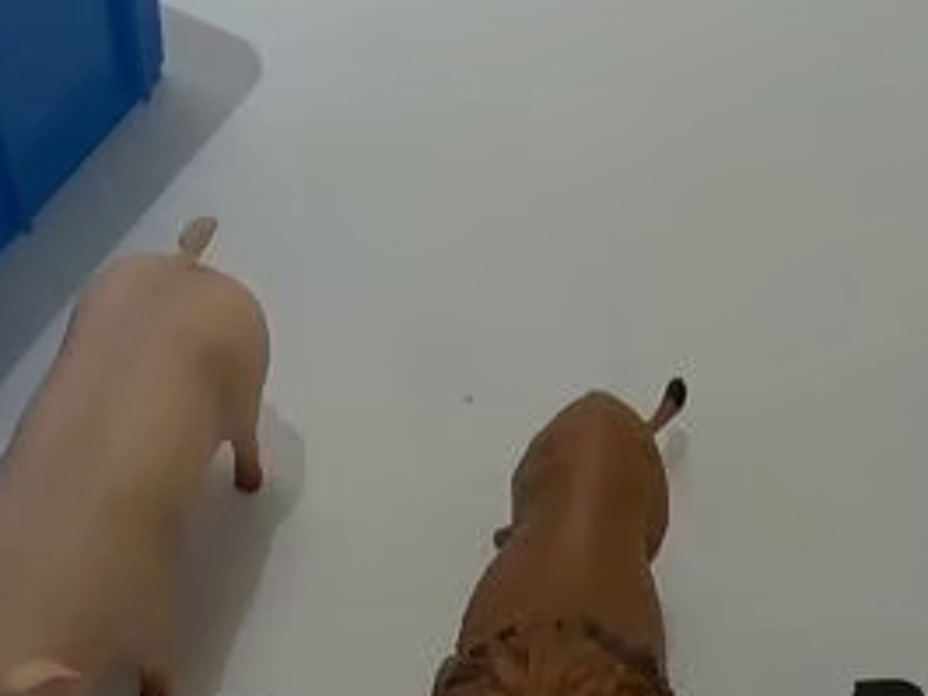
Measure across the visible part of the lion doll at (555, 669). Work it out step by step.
Real span: about 2.7 cm
Endpoints: (440, 673), (664, 666)
Span in the image = sqrt((664 - 440)^2 + (673 - 666)^2) = 224 px
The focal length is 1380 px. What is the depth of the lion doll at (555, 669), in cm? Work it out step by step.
Depth = focal length * real span / span in the image = 1380 * 2.7 / 224 = 16.6 cm
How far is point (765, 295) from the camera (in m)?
0.292
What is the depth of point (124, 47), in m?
0.292
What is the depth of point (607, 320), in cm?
28.3
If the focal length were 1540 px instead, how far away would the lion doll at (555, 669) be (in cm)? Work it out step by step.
Depth = focal length * real span / span in the image = 1540 * 2.7 / 224 = 18.6 cm
